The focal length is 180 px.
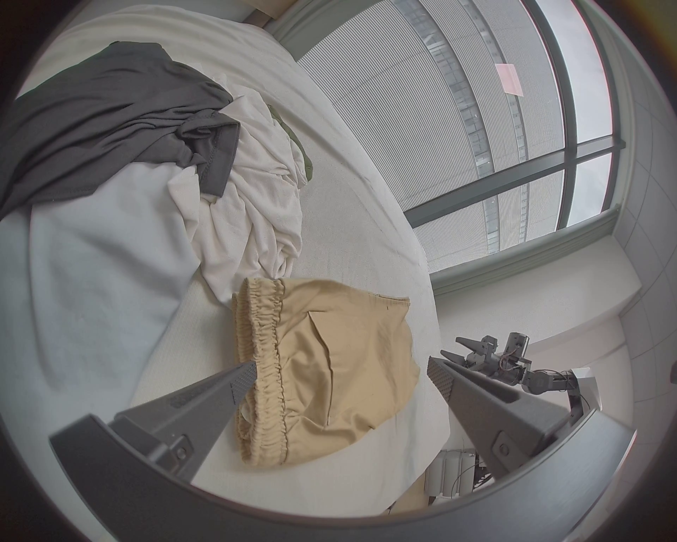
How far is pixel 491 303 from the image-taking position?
61.09 inches

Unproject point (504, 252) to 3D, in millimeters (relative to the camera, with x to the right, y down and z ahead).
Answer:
(1595, -186, 1364)

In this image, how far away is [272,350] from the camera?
13.5 cm

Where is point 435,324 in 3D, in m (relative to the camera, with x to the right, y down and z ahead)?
(0.585, 0.317, 0.994)

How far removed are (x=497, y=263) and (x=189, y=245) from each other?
2131 mm

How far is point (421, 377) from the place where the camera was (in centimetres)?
51.8

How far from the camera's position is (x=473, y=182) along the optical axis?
3.672 ft

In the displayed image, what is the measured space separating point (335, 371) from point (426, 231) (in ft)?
5.164

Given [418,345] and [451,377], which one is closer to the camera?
[451,377]

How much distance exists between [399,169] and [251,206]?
1293 mm

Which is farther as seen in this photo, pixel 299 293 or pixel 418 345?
pixel 418 345

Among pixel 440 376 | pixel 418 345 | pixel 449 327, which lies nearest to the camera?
pixel 440 376

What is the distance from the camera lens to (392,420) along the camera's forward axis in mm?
312

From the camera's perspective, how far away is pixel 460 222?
134.6 centimetres

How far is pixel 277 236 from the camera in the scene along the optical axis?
18.9 cm

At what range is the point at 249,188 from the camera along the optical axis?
0.155 metres

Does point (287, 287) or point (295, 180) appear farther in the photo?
point (295, 180)

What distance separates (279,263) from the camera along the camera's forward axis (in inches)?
7.64

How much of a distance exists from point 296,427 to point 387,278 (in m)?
0.434

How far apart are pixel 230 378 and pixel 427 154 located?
1434 mm

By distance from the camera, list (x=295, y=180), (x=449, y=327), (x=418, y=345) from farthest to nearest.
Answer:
(x=449, y=327) → (x=418, y=345) → (x=295, y=180)

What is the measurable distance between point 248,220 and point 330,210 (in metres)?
0.226

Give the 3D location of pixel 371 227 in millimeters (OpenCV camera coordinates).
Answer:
(97, -128, 519)
